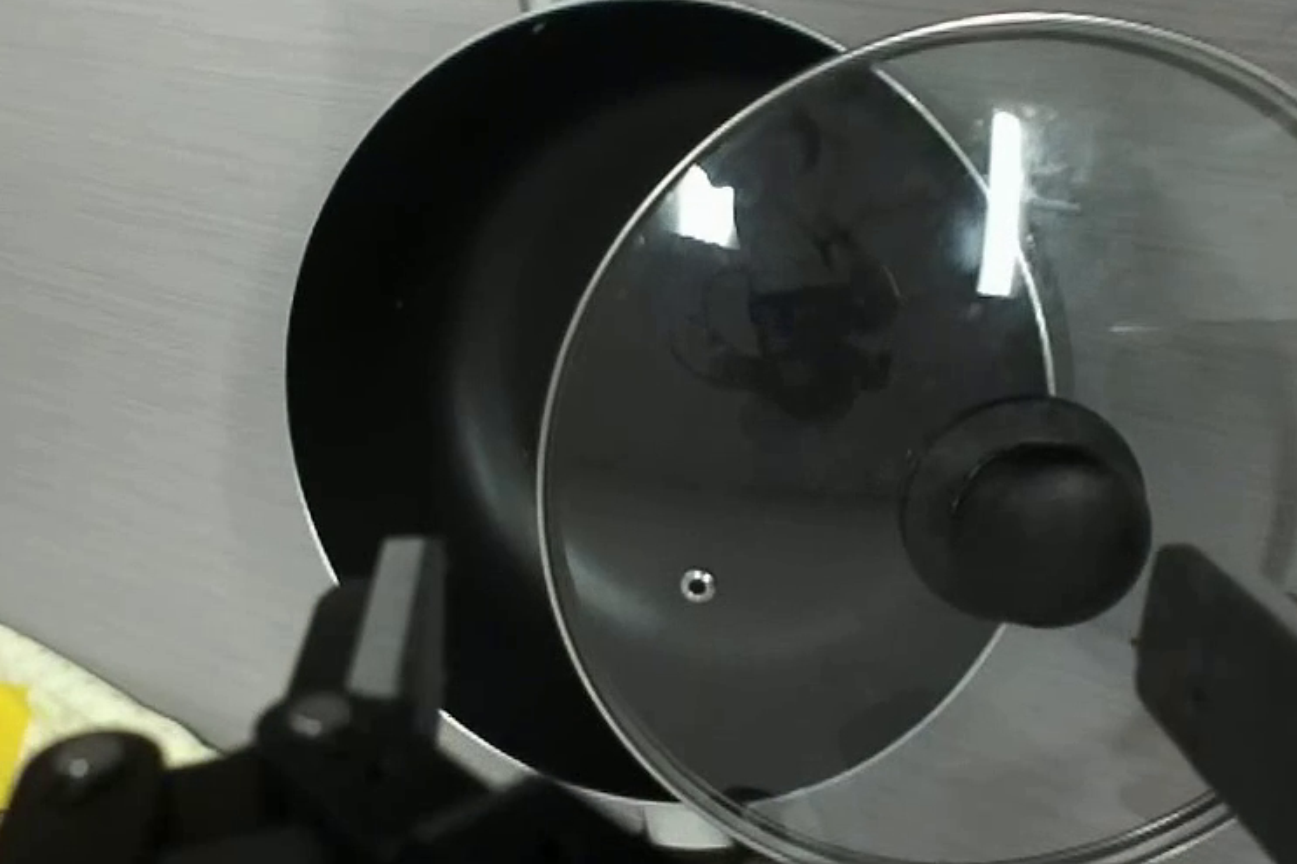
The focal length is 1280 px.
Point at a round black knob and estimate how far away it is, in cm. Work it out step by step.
Location: (1022, 498)
Opposite edges: (1026, 398), (1026, 624)
Size in pixels = 624 − 398 = 226 px
Physical size ≈ 5.5 cm
Distance = focal length × physical size ÷ size in pixels = 1280 × 5.5 ÷ 226 = 31.2 cm
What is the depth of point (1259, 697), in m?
0.135
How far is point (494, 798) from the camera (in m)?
0.098
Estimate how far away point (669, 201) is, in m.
0.329
